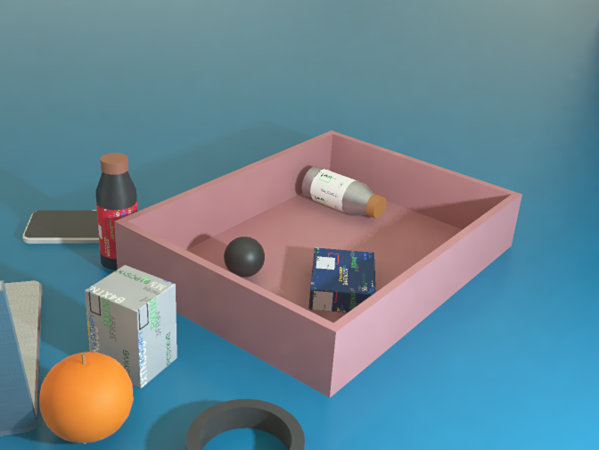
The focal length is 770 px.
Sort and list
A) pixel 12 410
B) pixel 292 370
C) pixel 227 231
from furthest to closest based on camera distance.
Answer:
1. pixel 227 231
2. pixel 292 370
3. pixel 12 410

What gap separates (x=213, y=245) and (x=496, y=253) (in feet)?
1.158

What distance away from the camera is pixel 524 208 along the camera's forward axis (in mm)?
1108

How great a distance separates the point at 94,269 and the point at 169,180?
256 mm

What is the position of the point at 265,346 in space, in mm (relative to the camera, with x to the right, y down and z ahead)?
(-34, 119, 756)

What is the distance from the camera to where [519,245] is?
3.310 feet

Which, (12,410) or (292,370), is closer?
(12,410)

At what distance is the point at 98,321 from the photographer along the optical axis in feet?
2.331

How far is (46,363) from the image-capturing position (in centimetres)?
74.3

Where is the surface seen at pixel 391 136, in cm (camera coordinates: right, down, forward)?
(15.9, -15.3, 133.2)

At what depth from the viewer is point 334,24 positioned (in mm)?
2026

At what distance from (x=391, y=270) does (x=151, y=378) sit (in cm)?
33.1

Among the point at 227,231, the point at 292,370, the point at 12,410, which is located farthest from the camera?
the point at 227,231

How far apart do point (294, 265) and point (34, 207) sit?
36.5cm

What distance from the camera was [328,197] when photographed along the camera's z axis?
1.043 metres

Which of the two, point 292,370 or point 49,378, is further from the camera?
point 292,370

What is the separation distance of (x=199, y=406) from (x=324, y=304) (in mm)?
197

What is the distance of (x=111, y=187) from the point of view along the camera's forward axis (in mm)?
854

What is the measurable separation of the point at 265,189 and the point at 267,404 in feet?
1.347

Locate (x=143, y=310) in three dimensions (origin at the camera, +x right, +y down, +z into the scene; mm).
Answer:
(-138, 75, 687)

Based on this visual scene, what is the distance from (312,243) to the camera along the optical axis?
975mm

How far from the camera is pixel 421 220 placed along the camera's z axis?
1.047 meters
